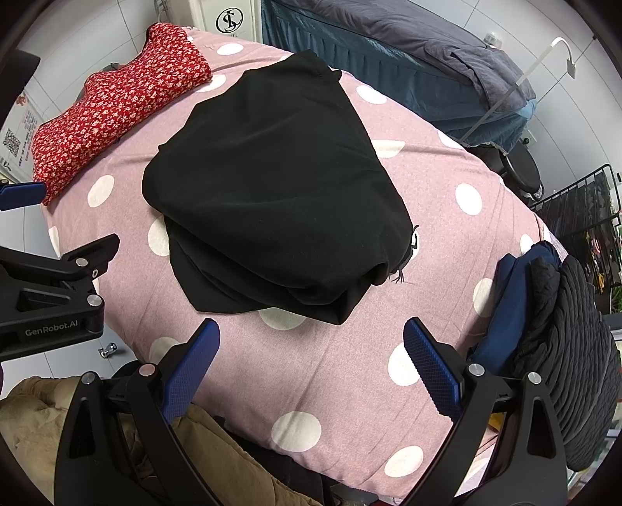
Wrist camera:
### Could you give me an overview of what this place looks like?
A pink cloth with pale polka dots covers a bed or table, and a crumpled black cloth lies on top of it, with a red patterned pillow at one corner. Dark clothes are piled on the right, and behind is another bed-like surface with blue and grey covers. Black gripper parts with blue pads reach in from the edges.

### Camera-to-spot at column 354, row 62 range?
86.3 cm

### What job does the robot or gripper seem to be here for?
Probably folding or spreading out the black cloth

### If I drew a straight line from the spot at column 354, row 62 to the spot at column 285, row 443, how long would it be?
135.1 cm

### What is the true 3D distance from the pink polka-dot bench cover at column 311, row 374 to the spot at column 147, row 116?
59.4 cm

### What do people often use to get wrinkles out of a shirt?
An iron or a steamer

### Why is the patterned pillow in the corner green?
It isn't green; it's red with a small pale pattern

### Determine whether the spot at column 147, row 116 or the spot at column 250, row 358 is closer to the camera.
The spot at column 250, row 358

